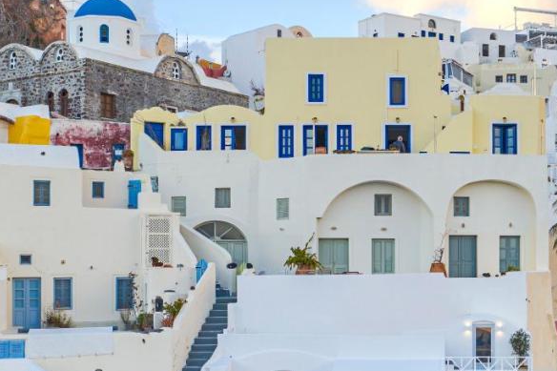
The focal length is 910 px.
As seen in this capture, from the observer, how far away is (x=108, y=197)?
2715 cm

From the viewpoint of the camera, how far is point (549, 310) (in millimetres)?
23724

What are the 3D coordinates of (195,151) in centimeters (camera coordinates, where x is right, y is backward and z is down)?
(-257, -2915, -106)

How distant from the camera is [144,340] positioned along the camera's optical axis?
68.8ft

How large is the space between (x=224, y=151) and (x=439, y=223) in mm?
7193

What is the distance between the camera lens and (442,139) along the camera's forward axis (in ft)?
92.2

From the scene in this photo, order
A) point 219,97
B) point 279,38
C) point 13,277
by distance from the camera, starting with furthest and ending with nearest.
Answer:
point 219,97 > point 279,38 > point 13,277

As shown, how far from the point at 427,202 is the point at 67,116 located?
47.9 ft

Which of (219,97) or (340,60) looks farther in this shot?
(219,97)

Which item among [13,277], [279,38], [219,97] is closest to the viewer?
[13,277]

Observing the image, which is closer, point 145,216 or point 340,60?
point 145,216

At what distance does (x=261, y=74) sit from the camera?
160ft

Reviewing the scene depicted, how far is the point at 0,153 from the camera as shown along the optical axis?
24.2 m

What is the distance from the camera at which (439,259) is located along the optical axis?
1007 inches

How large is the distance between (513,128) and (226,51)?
2714cm

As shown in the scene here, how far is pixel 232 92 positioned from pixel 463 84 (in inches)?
881

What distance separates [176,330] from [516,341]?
27.5ft

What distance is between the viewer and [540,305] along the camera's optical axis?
23367 millimetres

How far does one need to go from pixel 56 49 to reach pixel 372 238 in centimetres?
1500

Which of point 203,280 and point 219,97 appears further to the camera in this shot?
point 219,97

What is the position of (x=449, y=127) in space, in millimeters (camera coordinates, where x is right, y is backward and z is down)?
(5301, -28031, -1810)

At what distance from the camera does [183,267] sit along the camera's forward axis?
2467 centimetres

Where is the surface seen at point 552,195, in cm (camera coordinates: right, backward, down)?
(1153, -3753, 37)
